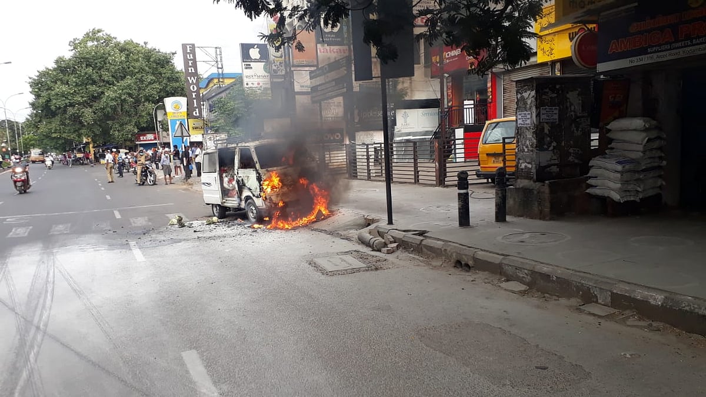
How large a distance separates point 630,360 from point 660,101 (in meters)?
6.23

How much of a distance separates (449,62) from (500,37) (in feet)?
44.1

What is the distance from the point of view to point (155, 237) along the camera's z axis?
10.1 meters

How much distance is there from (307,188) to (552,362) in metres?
7.77

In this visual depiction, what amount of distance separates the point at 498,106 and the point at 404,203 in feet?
25.3

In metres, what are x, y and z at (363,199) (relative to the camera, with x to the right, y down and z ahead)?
(0.30, 0.02, 13.58)

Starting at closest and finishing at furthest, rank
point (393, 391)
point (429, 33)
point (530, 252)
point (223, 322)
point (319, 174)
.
point (393, 391), point (223, 322), point (530, 252), point (429, 33), point (319, 174)

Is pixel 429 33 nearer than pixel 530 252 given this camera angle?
No

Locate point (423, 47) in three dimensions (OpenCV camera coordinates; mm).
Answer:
(3223, -6874, 22156)

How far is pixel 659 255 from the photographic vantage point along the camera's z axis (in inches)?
228

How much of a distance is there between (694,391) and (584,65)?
764 centimetres

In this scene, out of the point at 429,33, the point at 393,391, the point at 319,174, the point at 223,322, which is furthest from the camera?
the point at 319,174

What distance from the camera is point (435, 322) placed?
4.62 metres

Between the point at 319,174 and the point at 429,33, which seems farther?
the point at 319,174

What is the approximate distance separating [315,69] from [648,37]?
2118 cm

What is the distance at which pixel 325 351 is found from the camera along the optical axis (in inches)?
158

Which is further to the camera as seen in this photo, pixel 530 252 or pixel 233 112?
pixel 233 112

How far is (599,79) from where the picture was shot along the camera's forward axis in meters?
8.70

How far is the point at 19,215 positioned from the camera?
552 inches

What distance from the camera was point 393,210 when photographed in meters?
11.0

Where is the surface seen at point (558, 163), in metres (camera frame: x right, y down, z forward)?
(3.64, -0.62, 8.66)

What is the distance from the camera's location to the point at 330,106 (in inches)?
902

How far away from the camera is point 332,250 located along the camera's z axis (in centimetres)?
812
